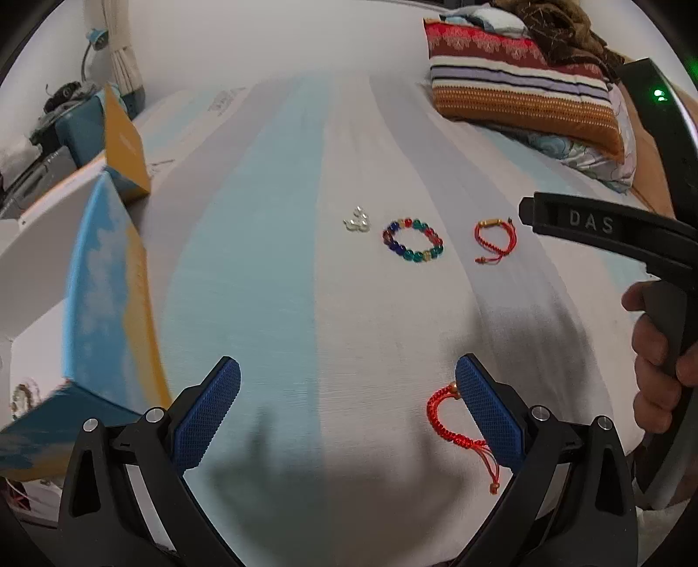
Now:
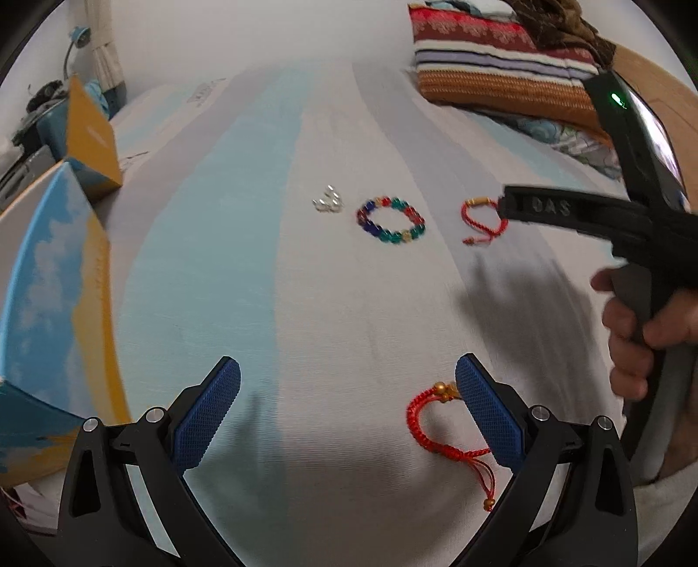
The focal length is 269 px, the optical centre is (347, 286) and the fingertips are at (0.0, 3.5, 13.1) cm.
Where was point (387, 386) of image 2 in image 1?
[411, 385]
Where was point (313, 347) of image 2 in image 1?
[349, 351]
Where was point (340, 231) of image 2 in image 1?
[369, 249]
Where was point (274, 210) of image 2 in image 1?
[308, 227]
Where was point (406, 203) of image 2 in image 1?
[426, 225]
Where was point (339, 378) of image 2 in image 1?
[371, 377]
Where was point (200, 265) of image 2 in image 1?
[241, 276]
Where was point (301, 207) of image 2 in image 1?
[332, 226]
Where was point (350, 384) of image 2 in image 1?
[381, 383]
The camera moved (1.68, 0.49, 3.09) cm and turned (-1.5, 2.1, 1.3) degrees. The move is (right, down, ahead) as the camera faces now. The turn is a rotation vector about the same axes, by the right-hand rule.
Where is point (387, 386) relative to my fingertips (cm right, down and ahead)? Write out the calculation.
In image 1: (411, 385)
Lens distortion: too large to triangulate
Depth by eye ≈ 15.6 cm
Right of the camera ≈ 2.5 cm
Down from the camera ≈ 6.2 cm
Offset = (right, down, depth) − fingertips = (2.5, 6.2, 15.6) − (0.0, 3.5, 13.1) = (2.5, 2.7, 2.5) cm
Between the fingers? no
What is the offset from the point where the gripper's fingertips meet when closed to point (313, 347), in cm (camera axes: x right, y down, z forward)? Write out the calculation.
In image 1: (349, 351)
Lens distortion: small
With the camera's turn undone = (349, 351) rotated by (1.5, -2.1, -1.3) degrees = (341, 344)
Parallax in x = 341 − 313 = 28 px
Pixels from centre = 341 − 347 = -6 px
Depth = (focal length × move right − pixels from centre × move ahead) ÷ parallax = (269 × 1.68 − (-6) × 3.09) ÷ 28 = (451.92 − (-18.54)) ÷ 28 = 470.46 ÷ 28 = 16.8 cm
Right of the camera = (x − centre x) × depth ÷ focal length = (313 − 347) × 16.8 ÷ 269 = -2.1 cm
Down from the camera = (y − centre y) × depth ÷ focal length = (347 − 286) × 16.8 ÷ 269 = 3.8 cm
Offset = (right, down, depth) − fingertips = (-2.1, 3.8, 16.8) − (0.0, 3.5, 13.1) = (-2.1, 0.3, 3.7) cm
Between the fingers? no
